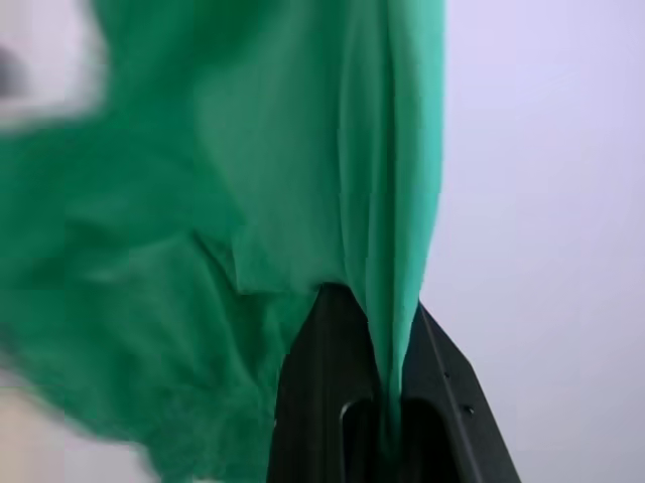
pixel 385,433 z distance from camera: 6 cm
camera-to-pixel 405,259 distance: 6 cm
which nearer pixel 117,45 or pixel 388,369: pixel 388,369
